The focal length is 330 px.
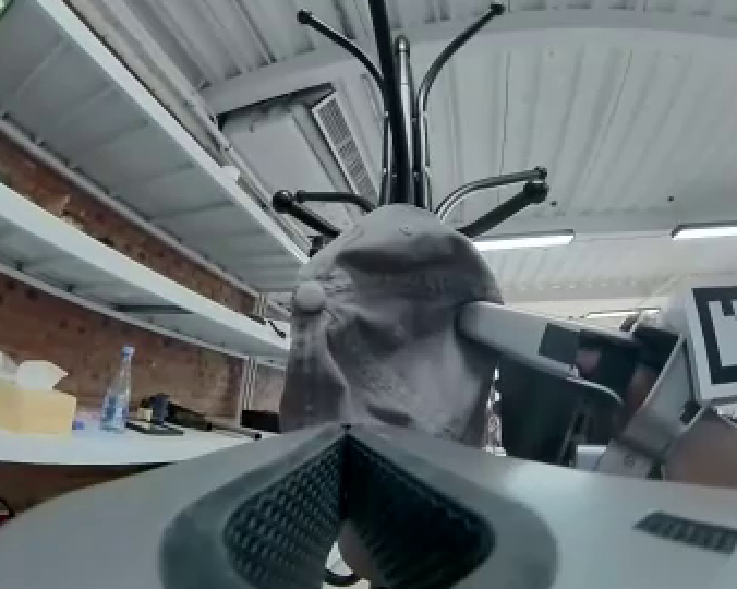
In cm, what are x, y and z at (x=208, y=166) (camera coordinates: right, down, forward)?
(-50.0, -39.8, 91.1)

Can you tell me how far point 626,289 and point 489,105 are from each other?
404.2cm

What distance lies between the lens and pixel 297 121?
5.416ft

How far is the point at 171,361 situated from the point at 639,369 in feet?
5.887

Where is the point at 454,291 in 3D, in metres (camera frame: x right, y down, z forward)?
(0.055, -0.002, 0.210)

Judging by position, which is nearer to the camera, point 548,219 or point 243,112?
point 243,112

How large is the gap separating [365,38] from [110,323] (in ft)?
6.054

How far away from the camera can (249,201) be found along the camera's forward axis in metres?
1.136

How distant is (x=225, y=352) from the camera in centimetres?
184.9

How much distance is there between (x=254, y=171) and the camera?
6.559 feet

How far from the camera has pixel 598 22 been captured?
1078 mm

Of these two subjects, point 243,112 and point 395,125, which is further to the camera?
point 243,112

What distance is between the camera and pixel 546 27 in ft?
3.728

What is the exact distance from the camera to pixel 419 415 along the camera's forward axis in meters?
0.182

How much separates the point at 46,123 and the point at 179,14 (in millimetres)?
1069

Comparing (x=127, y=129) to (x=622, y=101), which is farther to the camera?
(x=622, y=101)

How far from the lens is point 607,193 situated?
2.478 metres

